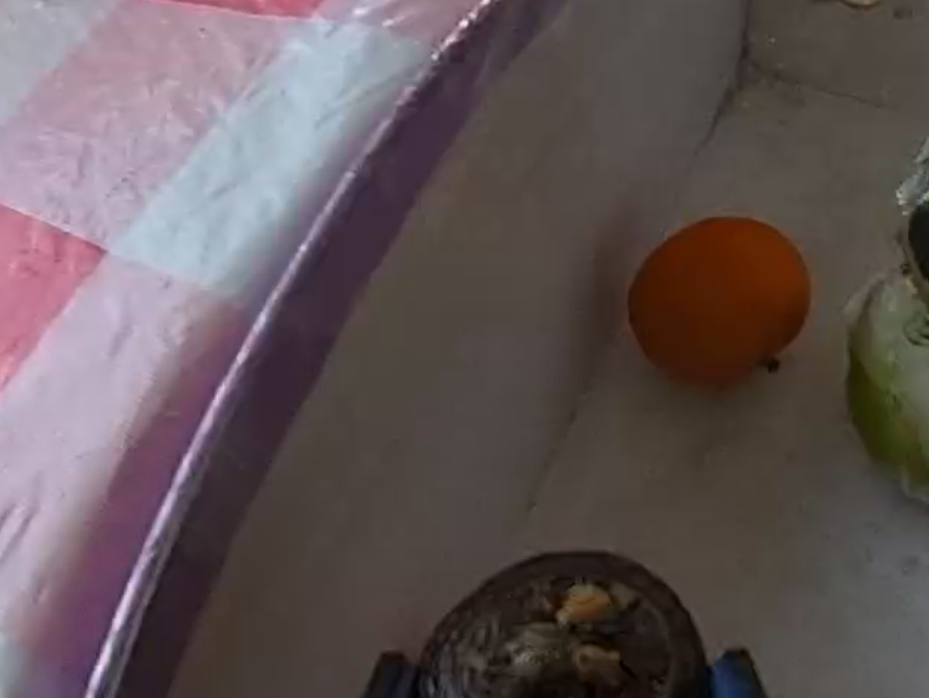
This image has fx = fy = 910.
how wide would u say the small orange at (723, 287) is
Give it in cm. The real-world width of the small orange at (723, 287) is close to 4.4 cm.
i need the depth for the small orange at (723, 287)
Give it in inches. In this image, the depth of the small orange at (723, 287) is roughly 8.0 in.
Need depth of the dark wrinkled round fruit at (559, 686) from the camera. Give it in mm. The camera is separated from the dark wrinkled round fruit at (559, 686) by 107 mm.
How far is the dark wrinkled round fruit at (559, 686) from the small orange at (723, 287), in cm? The real-world distance between the dark wrinkled round fruit at (559, 686) and the small orange at (723, 287) is approximately 12.3 cm.
